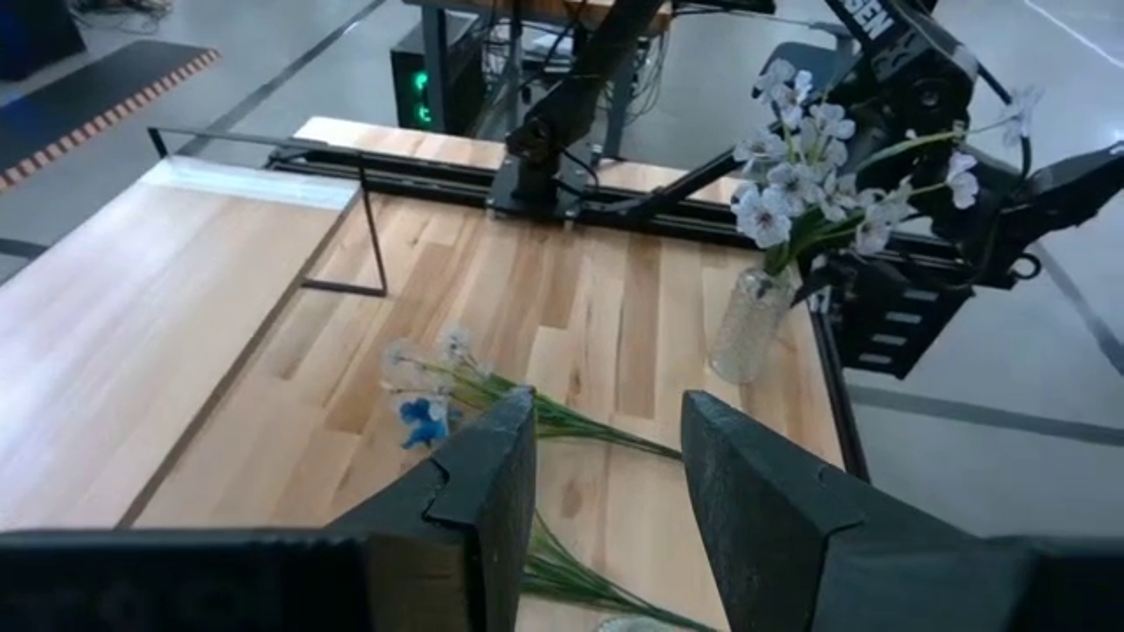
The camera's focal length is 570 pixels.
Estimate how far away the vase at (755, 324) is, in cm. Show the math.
Real size ≈ 5.1 cm
Edges: (725, 313), (776, 332)
Size in the image = √((776 − 725)² + (332 − 313)²) = 54 px
Distance from the camera = focal length × real size ÷ size in the image = 570 × 5.1 ÷ 54 = 53.8 cm
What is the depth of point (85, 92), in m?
2.644
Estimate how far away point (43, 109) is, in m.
2.499
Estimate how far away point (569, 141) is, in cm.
70.5
